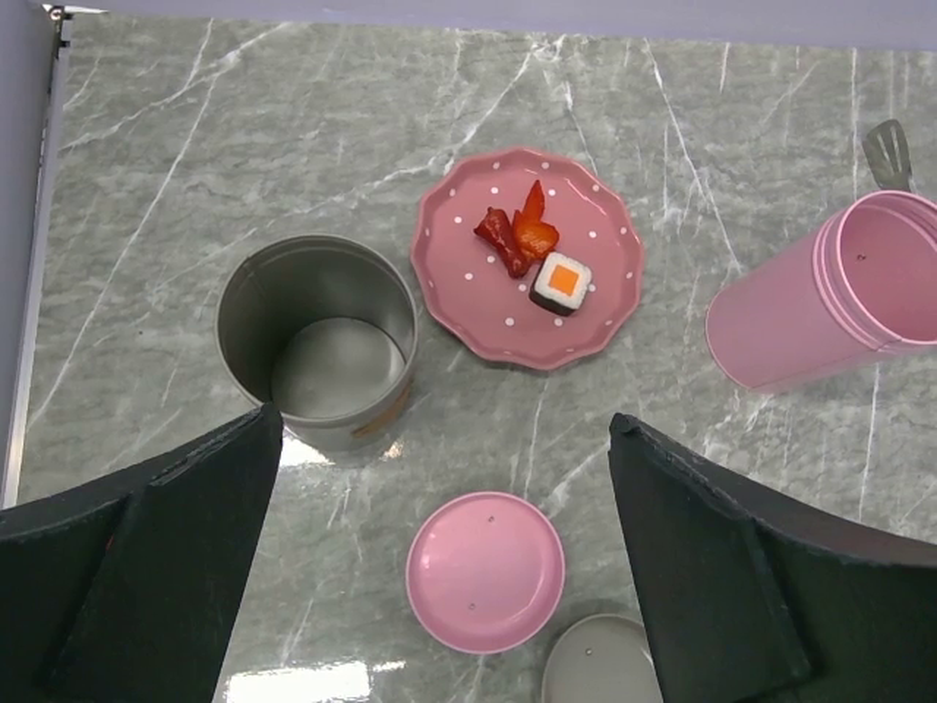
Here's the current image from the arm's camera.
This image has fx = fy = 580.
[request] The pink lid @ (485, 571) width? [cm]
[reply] Approximately 11.3 centimetres.
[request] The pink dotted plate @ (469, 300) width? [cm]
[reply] Approximately 19.1 centimetres.
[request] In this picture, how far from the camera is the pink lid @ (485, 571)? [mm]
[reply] That's 422 millimetres.
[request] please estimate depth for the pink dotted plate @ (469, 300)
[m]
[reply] Depth: 0.471 metres.
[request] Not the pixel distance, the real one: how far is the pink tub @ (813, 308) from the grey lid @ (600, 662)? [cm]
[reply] It comes to 29.2 centimetres.
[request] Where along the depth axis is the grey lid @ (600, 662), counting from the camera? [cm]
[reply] 41.7 centimetres or so.
